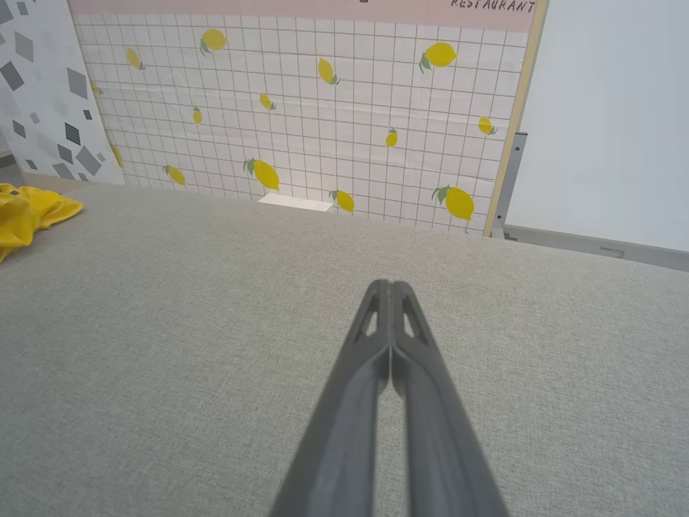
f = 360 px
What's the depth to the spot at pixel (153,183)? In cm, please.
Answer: 125.7 cm
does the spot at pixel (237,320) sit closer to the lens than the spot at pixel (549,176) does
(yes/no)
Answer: Yes
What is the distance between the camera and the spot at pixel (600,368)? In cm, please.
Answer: 28.0 cm
